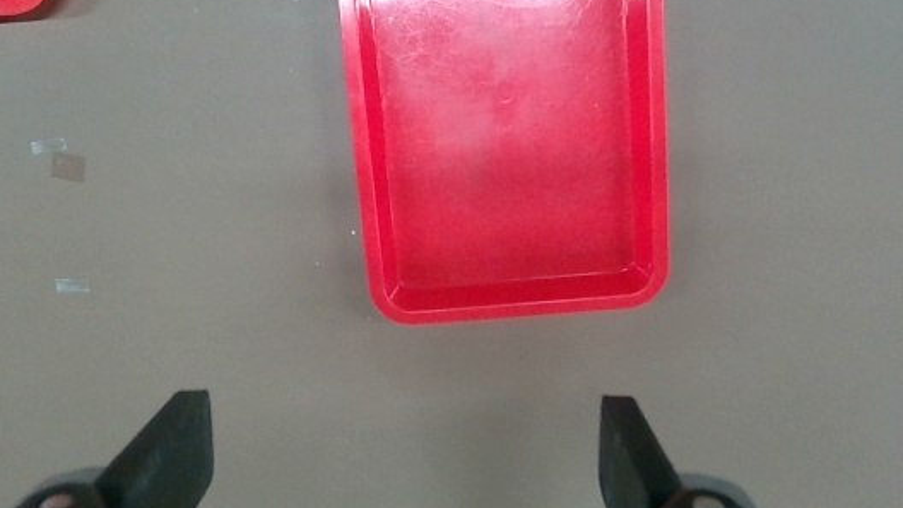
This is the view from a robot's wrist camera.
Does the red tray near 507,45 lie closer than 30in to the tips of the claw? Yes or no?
yes
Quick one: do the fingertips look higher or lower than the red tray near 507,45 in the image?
lower
